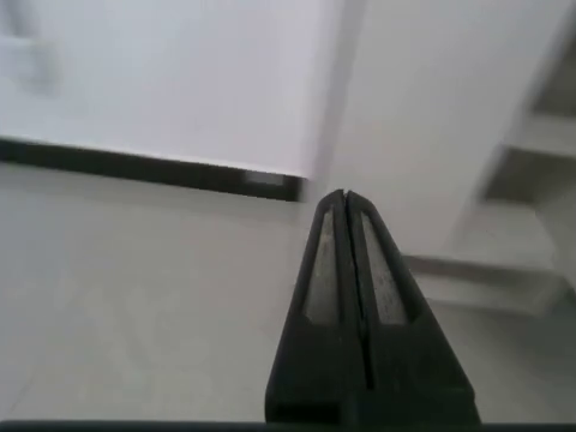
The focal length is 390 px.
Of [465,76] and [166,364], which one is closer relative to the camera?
[465,76]

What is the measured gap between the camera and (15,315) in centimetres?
65.5

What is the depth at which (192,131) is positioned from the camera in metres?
0.81

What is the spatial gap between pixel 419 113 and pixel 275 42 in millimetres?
316

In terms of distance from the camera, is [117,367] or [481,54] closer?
[481,54]

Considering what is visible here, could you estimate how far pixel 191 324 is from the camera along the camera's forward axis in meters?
0.66

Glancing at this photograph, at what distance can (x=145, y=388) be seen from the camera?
589mm

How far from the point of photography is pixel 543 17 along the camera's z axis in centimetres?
45.0

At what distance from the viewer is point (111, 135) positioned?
2.639 ft

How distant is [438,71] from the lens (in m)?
0.49

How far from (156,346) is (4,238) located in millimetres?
380

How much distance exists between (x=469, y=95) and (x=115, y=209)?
68.6 centimetres

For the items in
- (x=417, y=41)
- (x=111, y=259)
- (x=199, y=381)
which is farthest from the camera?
(x=111, y=259)

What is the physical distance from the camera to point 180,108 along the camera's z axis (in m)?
0.78

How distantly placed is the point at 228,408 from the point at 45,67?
65.5cm

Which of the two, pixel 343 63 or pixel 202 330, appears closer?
pixel 343 63

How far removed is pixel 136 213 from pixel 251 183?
248 millimetres

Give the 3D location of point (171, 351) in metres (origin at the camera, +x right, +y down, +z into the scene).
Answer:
(-0.186, 0.215, 0.630)

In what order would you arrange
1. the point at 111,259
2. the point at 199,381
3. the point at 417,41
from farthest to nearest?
the point at 111,259, the point at 199,381, the point at 417,41

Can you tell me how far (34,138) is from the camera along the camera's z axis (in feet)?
2.60

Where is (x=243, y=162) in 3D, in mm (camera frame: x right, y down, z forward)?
(-99, -118, 871)

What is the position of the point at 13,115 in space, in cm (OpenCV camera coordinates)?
(-51.4, -18.8, 76.1)

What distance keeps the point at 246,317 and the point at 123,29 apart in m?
0.53
